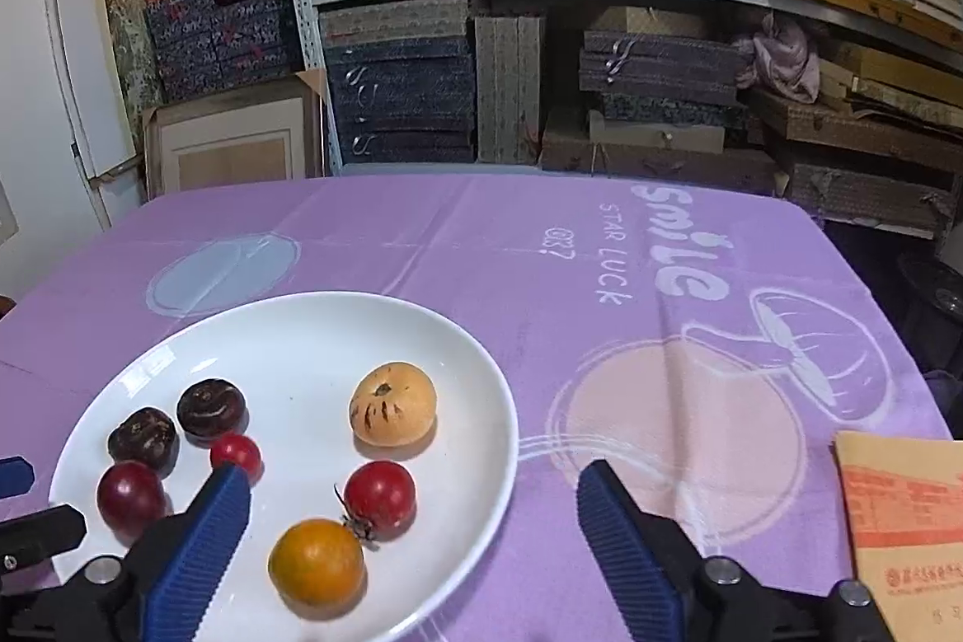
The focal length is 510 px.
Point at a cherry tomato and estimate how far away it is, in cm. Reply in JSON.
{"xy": [380, 488], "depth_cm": 21.3}
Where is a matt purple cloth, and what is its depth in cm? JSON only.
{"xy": [697, 339], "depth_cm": 31.4}
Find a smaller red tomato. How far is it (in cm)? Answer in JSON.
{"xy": [234, 447], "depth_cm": 24.5}
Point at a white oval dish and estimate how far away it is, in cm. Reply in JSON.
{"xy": [298, 354], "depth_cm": 33.3}
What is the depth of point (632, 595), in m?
0.080
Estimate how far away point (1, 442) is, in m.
0.308
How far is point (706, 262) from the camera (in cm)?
39.3
